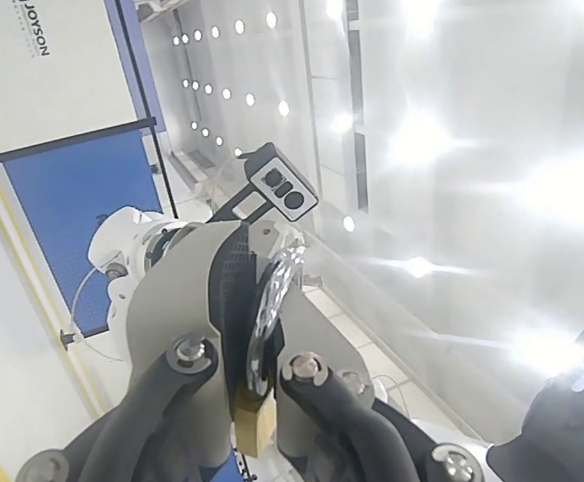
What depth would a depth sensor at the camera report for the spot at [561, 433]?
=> 0.50 m.
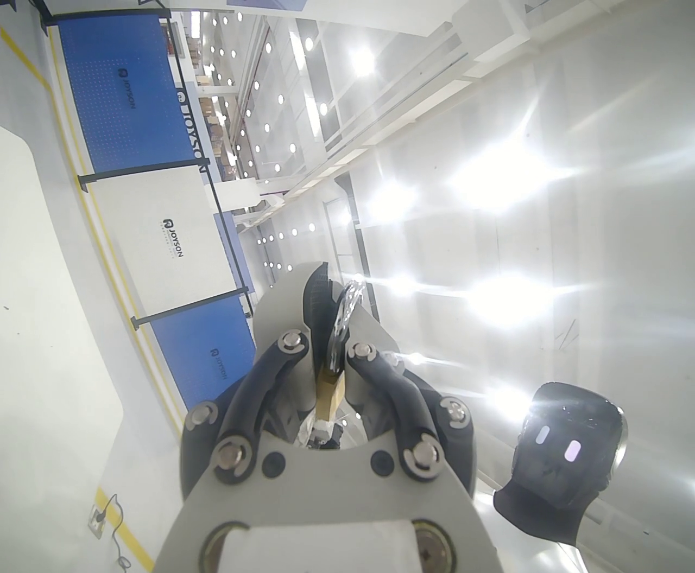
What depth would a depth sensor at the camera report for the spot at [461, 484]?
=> 0.06 m.
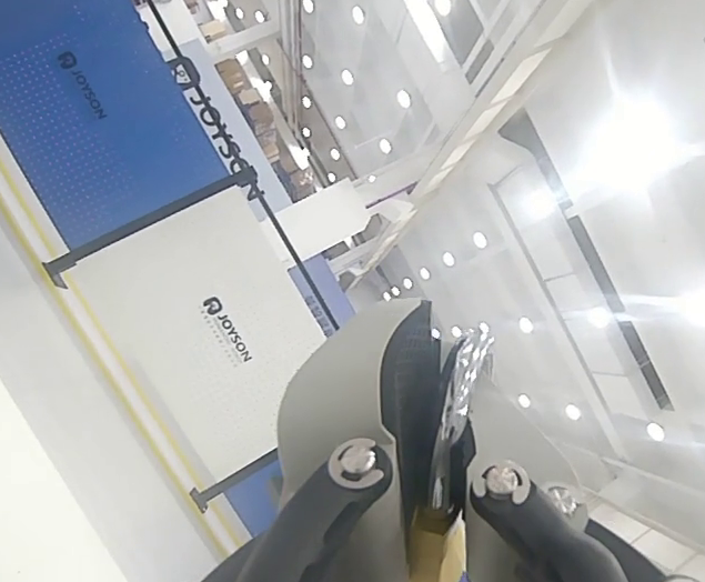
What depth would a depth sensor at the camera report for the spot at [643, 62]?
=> 3.77 m.
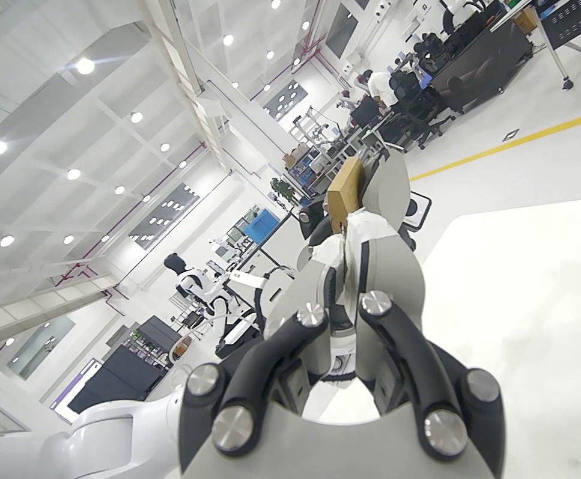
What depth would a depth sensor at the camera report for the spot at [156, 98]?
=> 4.75 m.
